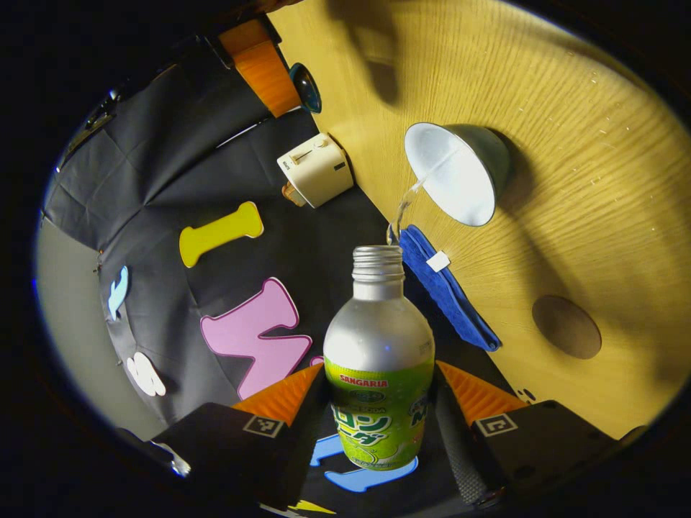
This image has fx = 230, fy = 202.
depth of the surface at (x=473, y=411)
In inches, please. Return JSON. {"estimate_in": 2.7}
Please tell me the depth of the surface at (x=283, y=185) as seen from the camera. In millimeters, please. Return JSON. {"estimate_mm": 659}
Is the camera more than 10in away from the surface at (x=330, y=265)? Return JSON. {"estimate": true}
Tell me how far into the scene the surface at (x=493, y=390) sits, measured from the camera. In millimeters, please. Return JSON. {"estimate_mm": 80}
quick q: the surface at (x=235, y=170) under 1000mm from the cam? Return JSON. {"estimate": true}
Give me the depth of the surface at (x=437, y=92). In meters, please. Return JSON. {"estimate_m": 0.120}
